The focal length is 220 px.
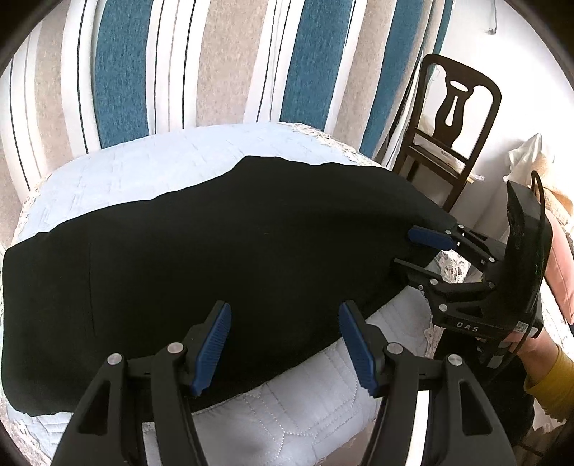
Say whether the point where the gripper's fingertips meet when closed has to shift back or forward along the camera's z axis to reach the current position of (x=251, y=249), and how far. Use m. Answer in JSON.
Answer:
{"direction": "forward", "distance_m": 0.025}

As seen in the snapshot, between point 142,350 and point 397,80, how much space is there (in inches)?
37.44

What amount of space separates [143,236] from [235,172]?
0.430 feet

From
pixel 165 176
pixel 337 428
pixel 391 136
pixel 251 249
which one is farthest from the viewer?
pixel 391 136

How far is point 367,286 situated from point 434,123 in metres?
0.95

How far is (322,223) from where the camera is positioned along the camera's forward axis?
19.4 cm

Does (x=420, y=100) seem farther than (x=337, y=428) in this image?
Yes

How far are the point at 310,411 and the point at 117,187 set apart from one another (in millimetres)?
286

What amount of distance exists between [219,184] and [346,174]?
6.76 inches

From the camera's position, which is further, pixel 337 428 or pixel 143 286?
pixel 143 286

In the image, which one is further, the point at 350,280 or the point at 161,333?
the point at 350,280

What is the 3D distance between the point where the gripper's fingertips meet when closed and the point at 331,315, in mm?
33

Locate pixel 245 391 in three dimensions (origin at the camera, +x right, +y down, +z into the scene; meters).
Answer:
(-0.021, 0.080, 0.099)

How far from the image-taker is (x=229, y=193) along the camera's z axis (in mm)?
206

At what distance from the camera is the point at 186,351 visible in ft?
0.23

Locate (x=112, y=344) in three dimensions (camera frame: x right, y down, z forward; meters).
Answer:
(-0.099, 0.058, 0.089)

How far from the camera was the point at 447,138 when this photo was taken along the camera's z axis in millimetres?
663

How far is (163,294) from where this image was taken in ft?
0.39

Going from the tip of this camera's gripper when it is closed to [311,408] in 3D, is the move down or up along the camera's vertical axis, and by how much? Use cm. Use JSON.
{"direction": "down", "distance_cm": 6.0}

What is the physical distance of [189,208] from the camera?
18.0cm

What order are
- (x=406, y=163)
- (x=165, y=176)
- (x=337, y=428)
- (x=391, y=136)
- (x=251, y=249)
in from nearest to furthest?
1. (x=337, y=428)
2. (x=251, y=249)
3. (x=165, y=176)
4. (x=391, y=136)
5. (x=406, y=163)

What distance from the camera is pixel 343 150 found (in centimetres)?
39.6

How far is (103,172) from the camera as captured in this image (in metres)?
0.22

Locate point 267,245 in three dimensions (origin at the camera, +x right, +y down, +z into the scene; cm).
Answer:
(-1.2, 0.1, 16.2)

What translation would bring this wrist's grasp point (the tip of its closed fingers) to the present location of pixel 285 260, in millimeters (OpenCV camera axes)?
(1, -23, 26)

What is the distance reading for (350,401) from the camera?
0.11 meters

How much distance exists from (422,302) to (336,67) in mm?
575
